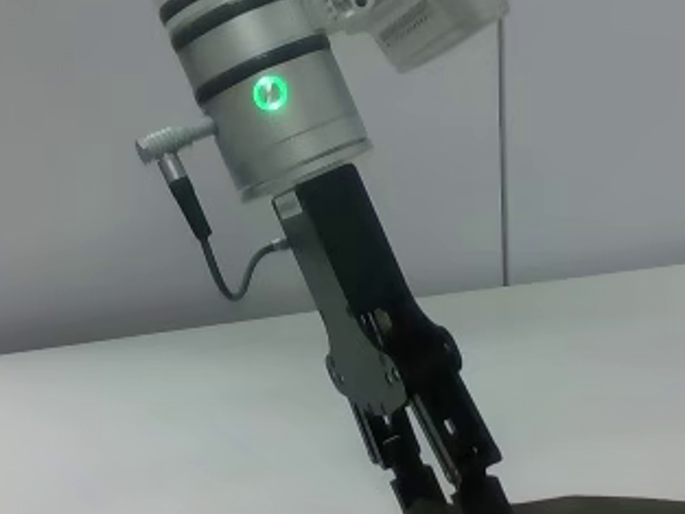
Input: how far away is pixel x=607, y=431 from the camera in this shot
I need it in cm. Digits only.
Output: 67
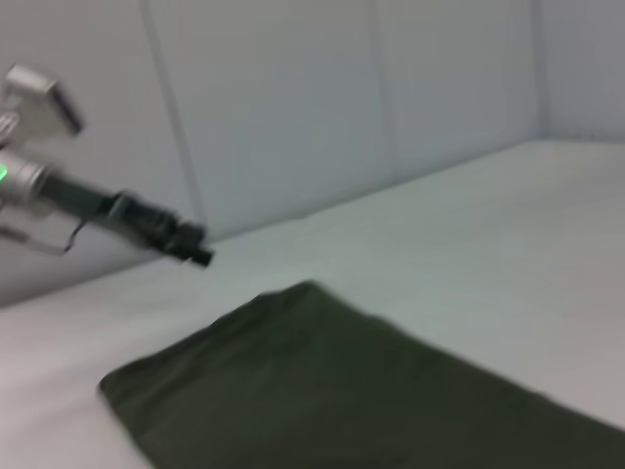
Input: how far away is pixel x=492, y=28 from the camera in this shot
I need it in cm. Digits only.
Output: 115
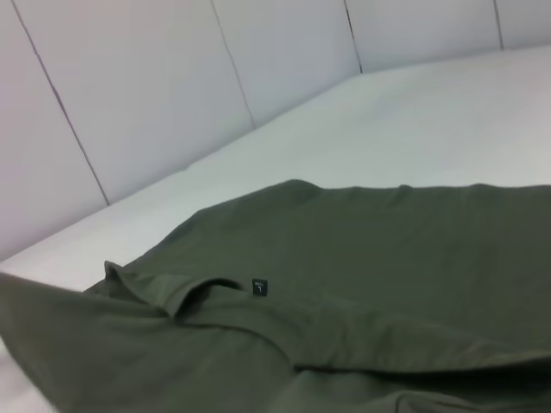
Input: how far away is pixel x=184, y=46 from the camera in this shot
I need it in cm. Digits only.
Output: 107
